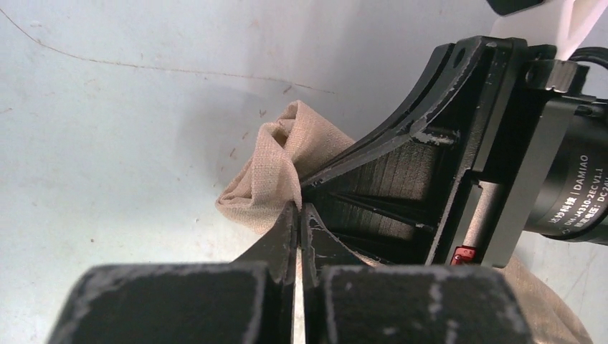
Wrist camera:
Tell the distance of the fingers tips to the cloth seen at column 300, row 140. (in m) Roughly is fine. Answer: 0.03 metres
